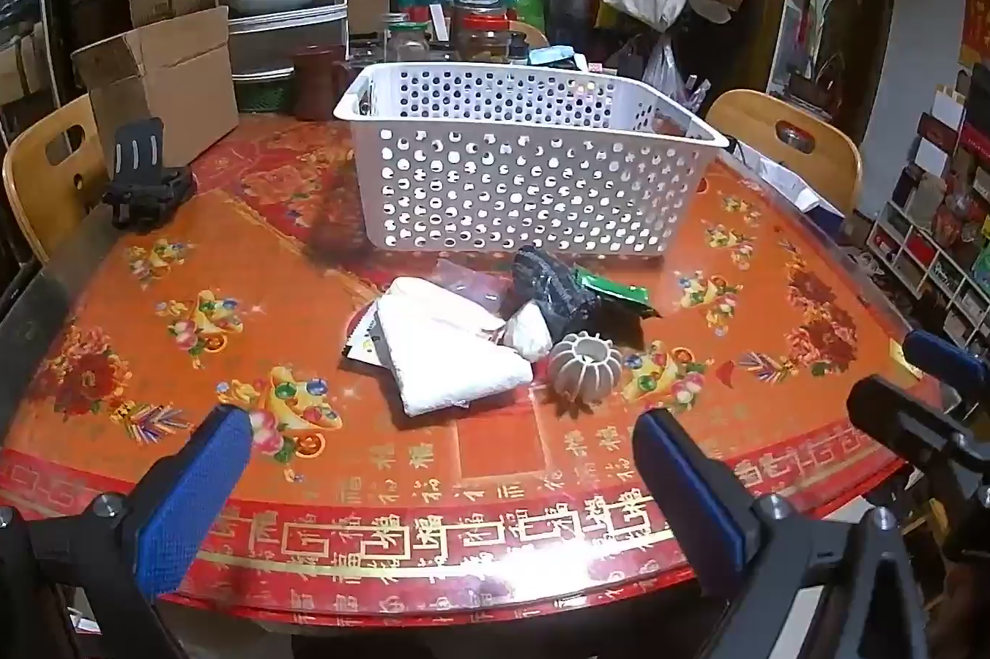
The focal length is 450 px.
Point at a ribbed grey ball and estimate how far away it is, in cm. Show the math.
Position in the image: (582, 363)
Edge pixels: (574, 402), (593, 336)
Size in pixels = √((593 − 574)² + (402 − 336)²) = 69 px
True size ≈ 4.0 cm
Depth = focal length × true size / size in pixels = 450 × 4.0 / 69 = 26.1 cm
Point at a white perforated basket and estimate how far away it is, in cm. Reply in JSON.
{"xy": [512, 180], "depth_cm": 31.0}
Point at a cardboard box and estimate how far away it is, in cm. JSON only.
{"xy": [167, 84], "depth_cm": 44.4}
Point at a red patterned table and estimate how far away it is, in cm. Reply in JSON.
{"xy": [108, 327], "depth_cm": 29.1}
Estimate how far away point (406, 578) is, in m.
0.177
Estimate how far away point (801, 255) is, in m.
0.405
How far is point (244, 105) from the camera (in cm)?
70.1
